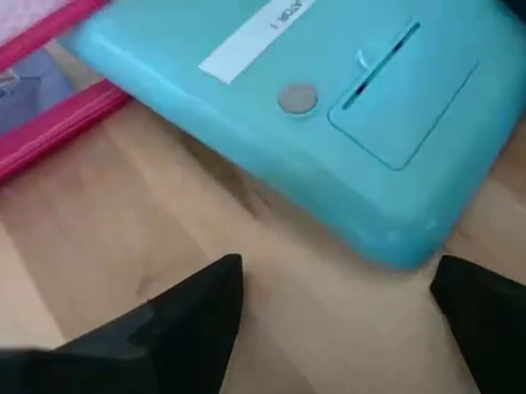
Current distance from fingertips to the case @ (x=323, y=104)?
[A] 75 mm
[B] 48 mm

[B] 48 mm

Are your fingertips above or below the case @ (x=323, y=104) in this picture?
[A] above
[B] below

[B] below

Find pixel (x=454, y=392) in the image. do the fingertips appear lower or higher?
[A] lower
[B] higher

[B] higher

